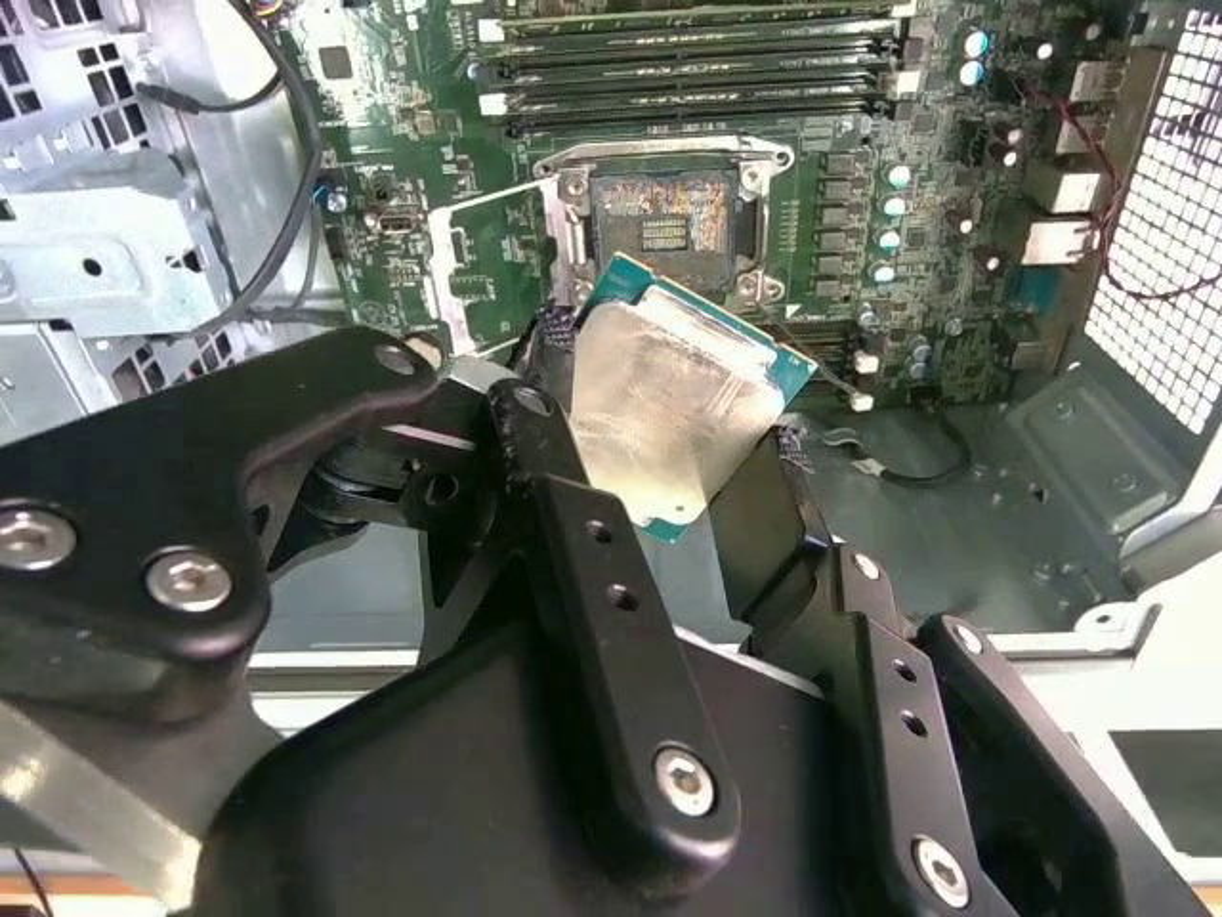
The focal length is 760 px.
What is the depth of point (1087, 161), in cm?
27.4
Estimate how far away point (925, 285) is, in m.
0.326
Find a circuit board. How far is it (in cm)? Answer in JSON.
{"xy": [821, 163], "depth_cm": 29.7}
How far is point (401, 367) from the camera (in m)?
0.103
